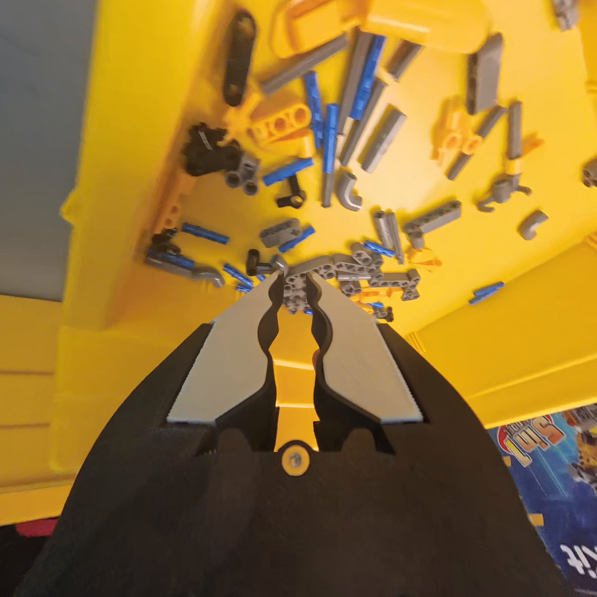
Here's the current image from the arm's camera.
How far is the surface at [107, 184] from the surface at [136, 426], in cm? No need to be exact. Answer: 6
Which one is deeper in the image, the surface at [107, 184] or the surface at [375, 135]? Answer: surface at [375, 135]
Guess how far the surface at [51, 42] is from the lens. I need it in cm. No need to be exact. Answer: 8
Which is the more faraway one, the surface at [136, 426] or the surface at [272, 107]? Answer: surface at [272, 107]
